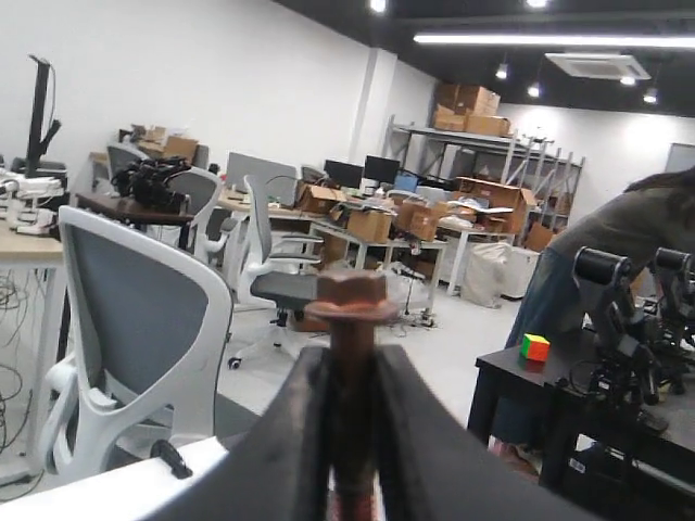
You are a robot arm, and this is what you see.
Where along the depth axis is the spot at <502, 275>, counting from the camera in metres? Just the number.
5.1
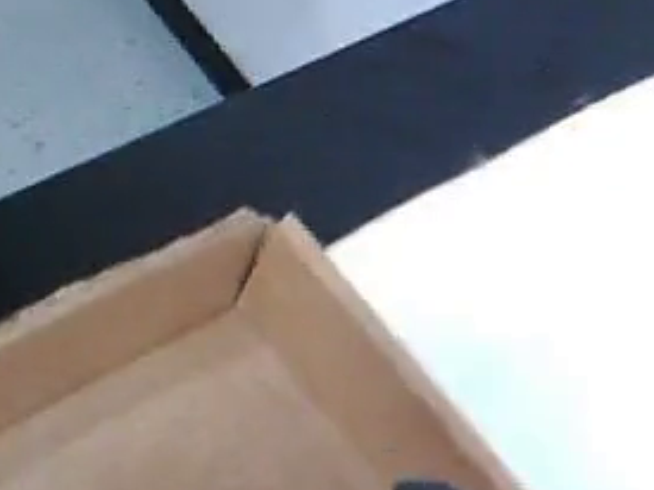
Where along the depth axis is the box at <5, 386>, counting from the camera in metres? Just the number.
0.3
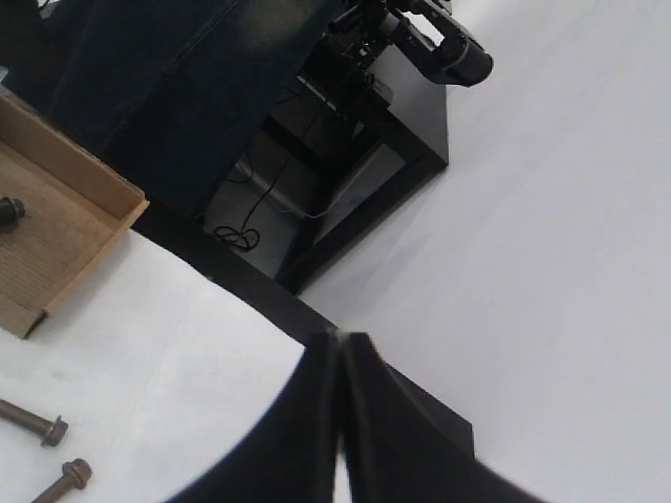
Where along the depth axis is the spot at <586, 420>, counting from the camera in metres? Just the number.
0.5
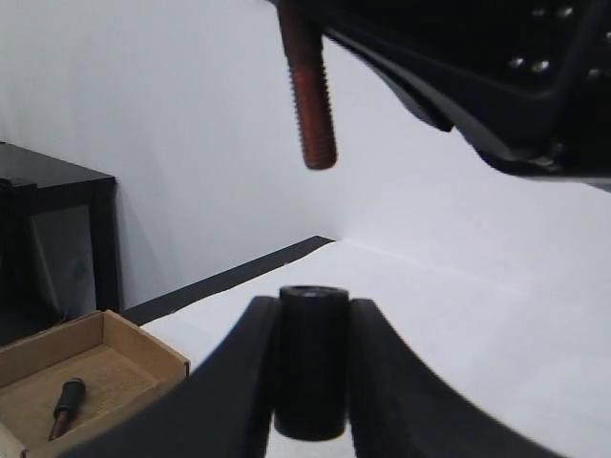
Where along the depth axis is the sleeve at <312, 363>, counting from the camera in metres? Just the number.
0.1
